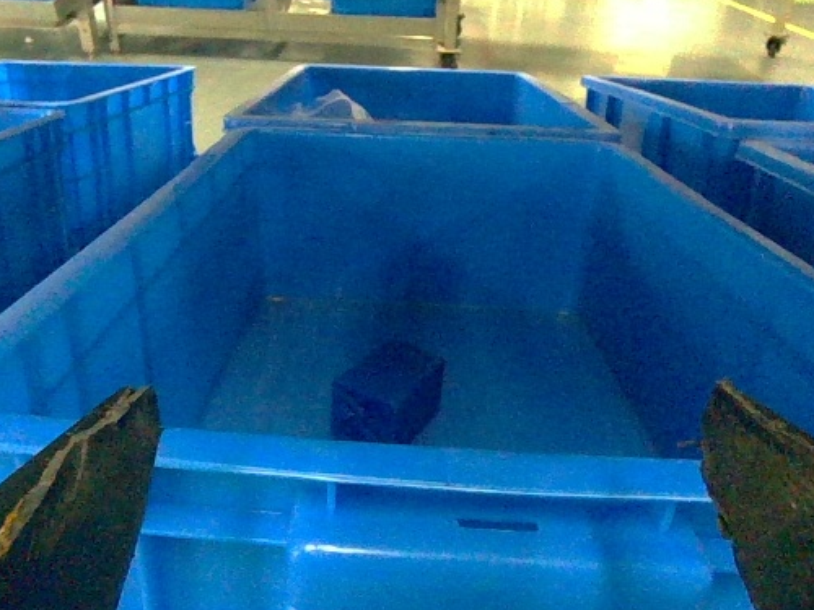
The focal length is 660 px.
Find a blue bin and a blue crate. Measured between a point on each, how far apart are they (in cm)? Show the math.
Blue bin: at (572, 283), depth ~ 56.9 cm
Blue crate: at (516, 106), depth ~ 94.7 cm
Offset in the image plane ~ 25.0 cm
Depth offset = 94.7 - 56.9 = 37.8 cm
Straight-line distance = sqrt(offset in the image plane**2 + depth offset**2) = sqrt(25.0**2 + 37.8**2) = 45.3 cm
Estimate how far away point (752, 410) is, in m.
0.091
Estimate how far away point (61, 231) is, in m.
0.599
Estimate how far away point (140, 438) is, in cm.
9.5
